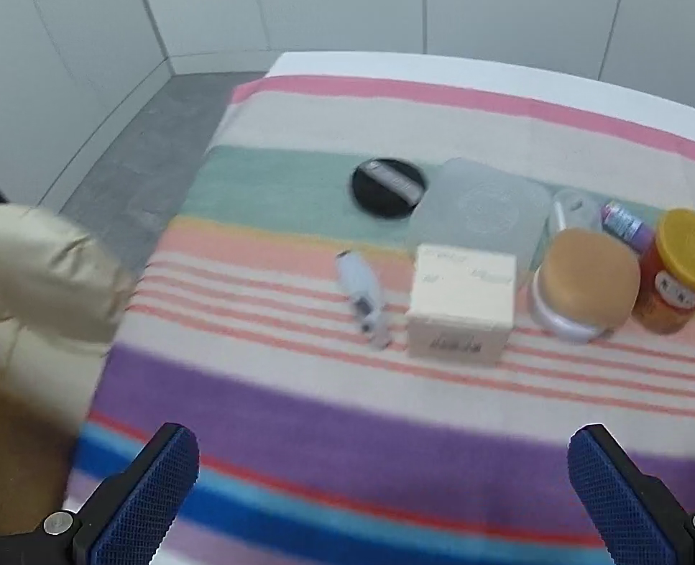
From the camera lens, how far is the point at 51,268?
267mm

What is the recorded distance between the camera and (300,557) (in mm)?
195

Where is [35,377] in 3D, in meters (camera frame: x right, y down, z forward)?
(-0.288, 0.082, 0.324)

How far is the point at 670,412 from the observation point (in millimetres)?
203

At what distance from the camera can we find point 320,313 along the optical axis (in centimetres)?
27.0

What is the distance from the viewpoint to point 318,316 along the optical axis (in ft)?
0.881

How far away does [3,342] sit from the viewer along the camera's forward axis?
34.5 centimetres

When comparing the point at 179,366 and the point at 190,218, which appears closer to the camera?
the point at 179,366

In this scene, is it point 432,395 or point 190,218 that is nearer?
point 432,395

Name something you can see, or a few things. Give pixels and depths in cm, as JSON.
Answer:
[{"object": "tan-lidded jar", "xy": [591, 284], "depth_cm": 22.2}, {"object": "small bottle", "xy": [623, 224], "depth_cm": 26.2}, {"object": "striped cloth", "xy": [458, 435], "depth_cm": 22.0}, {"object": "black round compact", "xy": [387, 185], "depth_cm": 30.1}, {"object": "cream box", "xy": [461, 302], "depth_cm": 20.6}, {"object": "small white-grey tube", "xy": [362, 300], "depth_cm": 23.6}]

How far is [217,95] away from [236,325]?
120.2cm

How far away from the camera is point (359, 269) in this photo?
0.242 m

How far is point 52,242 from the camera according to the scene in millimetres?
266

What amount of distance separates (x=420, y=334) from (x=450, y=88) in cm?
27.1

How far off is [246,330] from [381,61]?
0.316 meters

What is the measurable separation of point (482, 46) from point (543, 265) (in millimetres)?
993

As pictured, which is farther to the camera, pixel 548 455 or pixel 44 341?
pixel 44 341

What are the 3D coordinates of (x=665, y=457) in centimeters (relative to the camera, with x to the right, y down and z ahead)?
(18.2, 10.0, 19.0)
